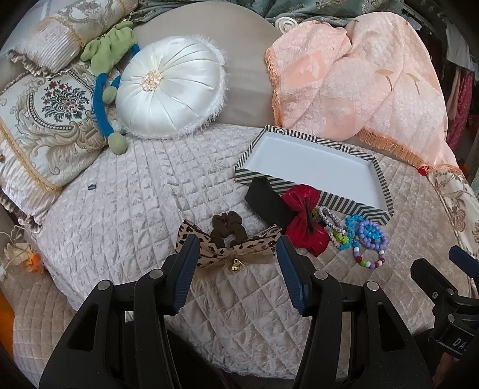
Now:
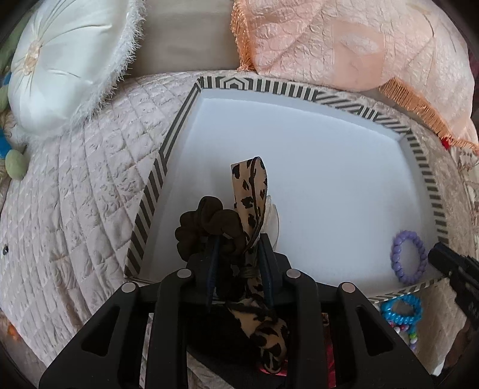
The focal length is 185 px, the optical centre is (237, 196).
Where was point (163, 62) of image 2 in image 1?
[229, 118]
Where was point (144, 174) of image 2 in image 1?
[230, 162]
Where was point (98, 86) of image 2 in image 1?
[201, 119]
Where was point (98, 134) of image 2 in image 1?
[197, 143]
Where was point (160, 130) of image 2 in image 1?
[236, 149]
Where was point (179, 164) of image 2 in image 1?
[248, 159]
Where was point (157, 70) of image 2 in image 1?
[226, 122]
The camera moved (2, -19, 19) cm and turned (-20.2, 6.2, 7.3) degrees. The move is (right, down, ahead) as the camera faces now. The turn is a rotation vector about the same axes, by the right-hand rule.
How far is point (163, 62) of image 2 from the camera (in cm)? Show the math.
In image 1: (229, 118)
Lens distortion: too large to triangulate
Depth ≈ 28.9 cm
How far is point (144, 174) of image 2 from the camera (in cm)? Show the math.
In image 1: (230, 162)
Lens distortion: too large to triangulate
Depth ≈ 17.7 cm
